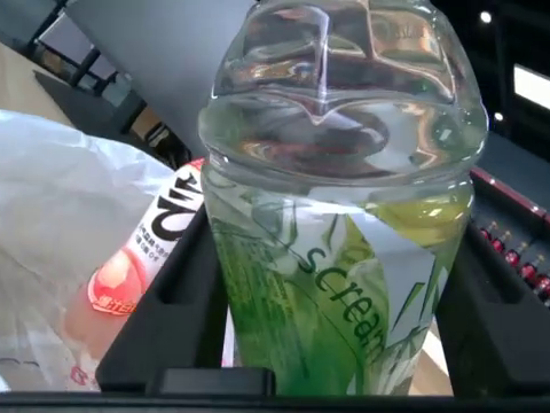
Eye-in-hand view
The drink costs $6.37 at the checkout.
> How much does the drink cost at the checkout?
The drink costs $6.37.
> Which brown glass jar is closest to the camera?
It's a clear plastic bottle, not a brown glass jar.
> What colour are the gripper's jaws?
Black
> What's the 3D distance pixel (86, 318) to the pink bottle located at (152, 240)?
roughly 80mm
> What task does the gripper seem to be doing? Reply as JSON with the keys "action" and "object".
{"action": "holding or picking up", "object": "bottle"}
> Distance of pixel (25, 158) relative to pixel (14, 282)?
roughly 99mm
> Estimate how far pixel (34, 140) lies from the bag located at (4, 207) in the physical scene.
roughly 66mm
> Pixel (61, 264) and pixel (48, 386): distance?
roughly 118mm
